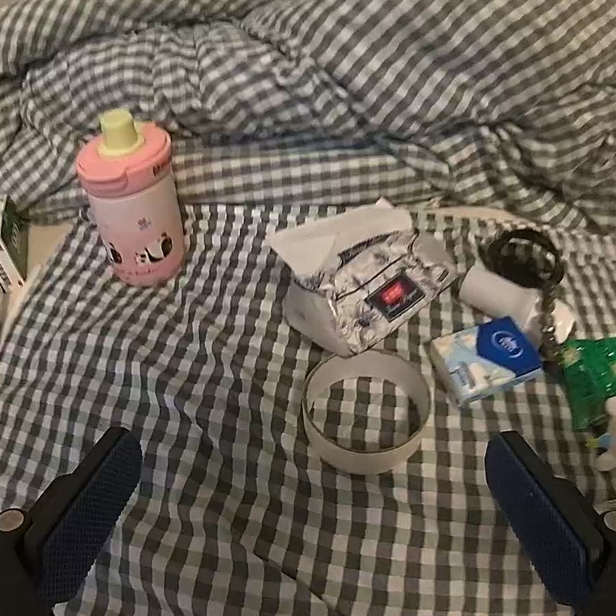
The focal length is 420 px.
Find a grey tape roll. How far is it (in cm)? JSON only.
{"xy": [375, 364], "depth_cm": 28.9}
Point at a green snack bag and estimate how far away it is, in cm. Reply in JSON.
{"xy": [601, 370], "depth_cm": 25.2}
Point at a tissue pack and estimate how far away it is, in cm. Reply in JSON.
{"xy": [488, 358], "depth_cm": 27.7}
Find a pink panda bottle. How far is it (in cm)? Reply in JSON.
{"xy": [126, 171], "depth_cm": 28.2}
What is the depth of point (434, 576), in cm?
20.2
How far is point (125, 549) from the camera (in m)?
0.207
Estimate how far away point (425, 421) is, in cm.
25.1
